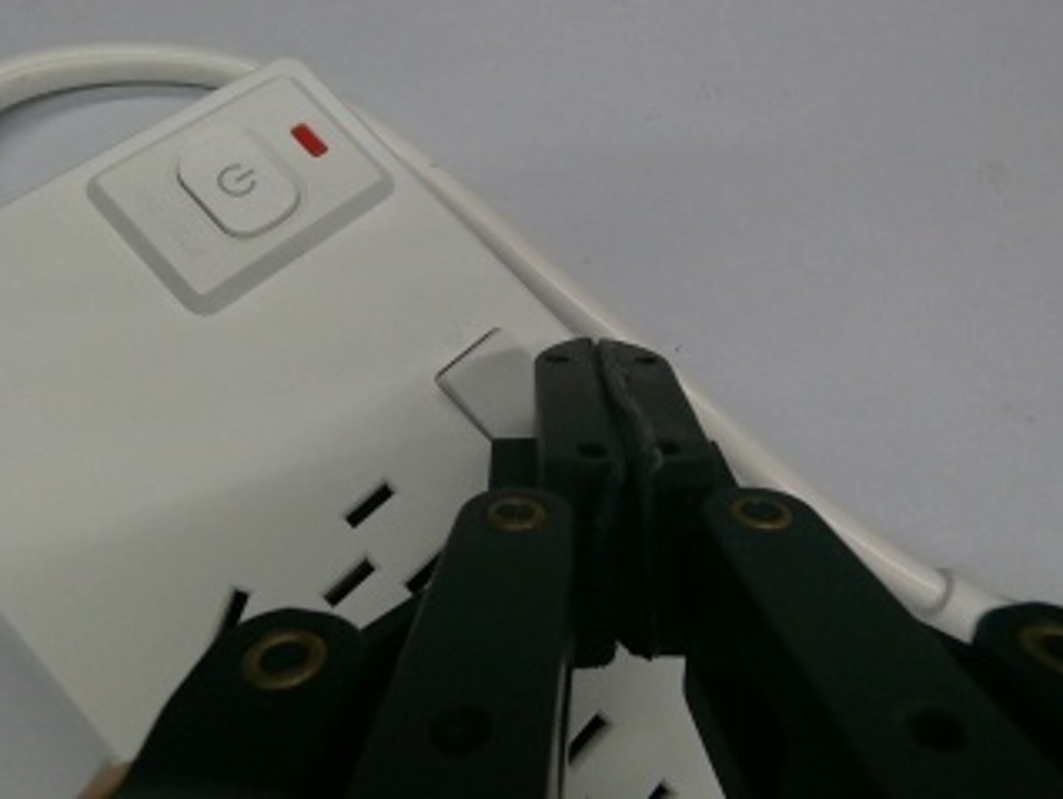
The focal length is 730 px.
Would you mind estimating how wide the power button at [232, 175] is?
roughly 1.2 centimeters
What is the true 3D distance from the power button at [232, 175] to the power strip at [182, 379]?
roughly 3.4 centimeters
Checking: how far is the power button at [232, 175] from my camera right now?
roughly 11.4 centimeters
